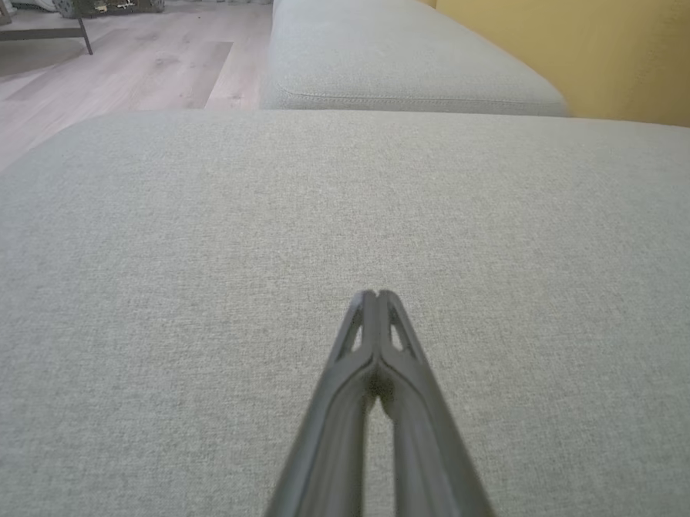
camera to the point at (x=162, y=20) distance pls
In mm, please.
2529 millimeters
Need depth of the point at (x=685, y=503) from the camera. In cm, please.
15.1 centimeters
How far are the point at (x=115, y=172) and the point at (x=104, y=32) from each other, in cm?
252.9 centimeters
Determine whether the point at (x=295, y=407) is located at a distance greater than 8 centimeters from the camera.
yes
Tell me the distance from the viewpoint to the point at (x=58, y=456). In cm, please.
16.1 centimeters
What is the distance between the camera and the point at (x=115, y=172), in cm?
32.2 centimeters
